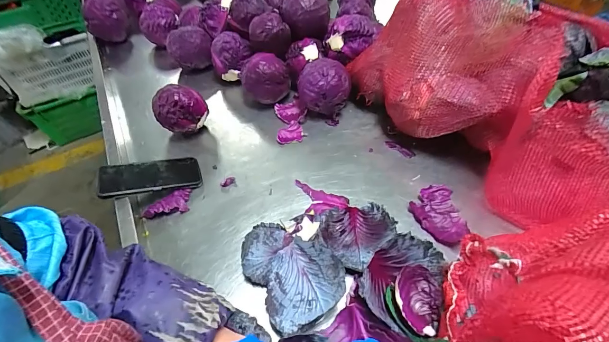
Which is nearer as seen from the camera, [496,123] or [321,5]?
[496,123]

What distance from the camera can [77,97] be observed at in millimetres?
1638

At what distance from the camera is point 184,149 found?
0.668 metres

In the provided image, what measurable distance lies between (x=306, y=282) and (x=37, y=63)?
5.884ft

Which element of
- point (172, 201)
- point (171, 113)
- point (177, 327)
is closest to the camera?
point (177, 327)

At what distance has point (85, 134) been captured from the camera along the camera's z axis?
1.753 metres

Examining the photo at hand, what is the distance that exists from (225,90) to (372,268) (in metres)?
0.599

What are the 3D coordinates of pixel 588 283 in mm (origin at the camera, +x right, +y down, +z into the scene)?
(247, 98, 271)

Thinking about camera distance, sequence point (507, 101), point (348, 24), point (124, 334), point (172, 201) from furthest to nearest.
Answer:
point (348, 24) → point (172, 201) → point (507, 101) → point (124, 334)

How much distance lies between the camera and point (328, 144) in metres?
0.637

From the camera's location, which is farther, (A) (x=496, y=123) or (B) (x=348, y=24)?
(B) (x=348, y=24)

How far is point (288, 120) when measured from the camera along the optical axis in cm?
69.3

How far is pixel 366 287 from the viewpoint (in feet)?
1.303

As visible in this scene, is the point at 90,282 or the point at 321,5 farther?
the point at 321,5

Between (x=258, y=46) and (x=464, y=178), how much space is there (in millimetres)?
528

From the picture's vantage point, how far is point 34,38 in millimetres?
1428

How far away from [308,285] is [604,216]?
0.359 metres

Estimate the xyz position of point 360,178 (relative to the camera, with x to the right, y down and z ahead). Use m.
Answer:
(0.104, 0.013, 0.580)

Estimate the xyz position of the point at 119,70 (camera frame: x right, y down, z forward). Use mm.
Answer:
(-608, -329, 1026)

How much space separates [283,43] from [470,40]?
1.245 ft

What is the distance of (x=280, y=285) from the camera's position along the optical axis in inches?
17.36

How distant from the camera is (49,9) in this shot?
4.682 ft

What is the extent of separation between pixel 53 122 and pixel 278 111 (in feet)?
5.290
